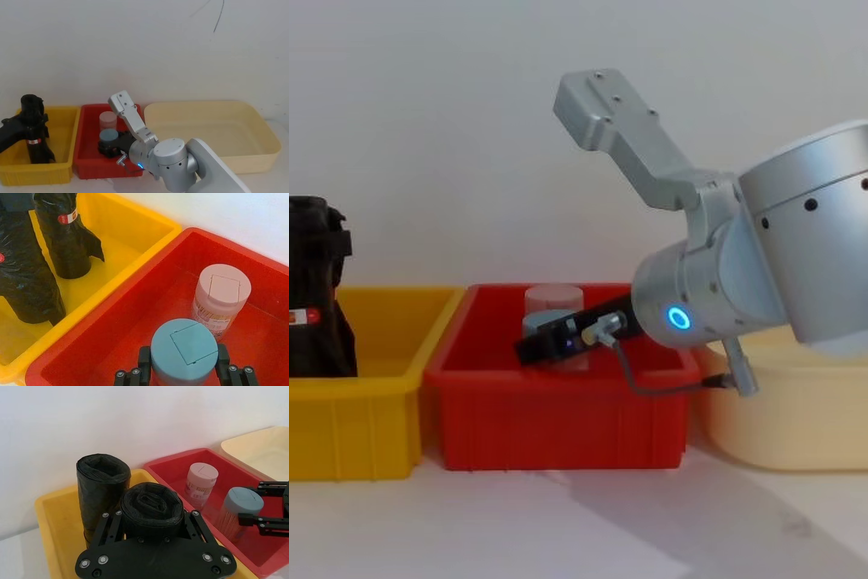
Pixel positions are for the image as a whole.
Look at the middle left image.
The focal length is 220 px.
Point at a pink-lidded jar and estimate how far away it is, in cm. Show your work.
Pixel: (220, 297)
Endpoints: (197, 283), (239, 312)
Apparent size = √((239 - 197)² + (312 - 283)²) = 51 px
True size ≈ 4.8 cm
Distance from the camera = focal length · true size / apparent size = 220 · 4.8 / 51 = 20.7 cm
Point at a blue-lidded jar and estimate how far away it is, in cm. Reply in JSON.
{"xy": [183, 350], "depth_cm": 14.8}
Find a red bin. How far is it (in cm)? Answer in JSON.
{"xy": [284, 300], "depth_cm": 26.0}
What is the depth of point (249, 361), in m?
0.242
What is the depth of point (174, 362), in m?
0.144
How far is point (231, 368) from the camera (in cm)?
14.3
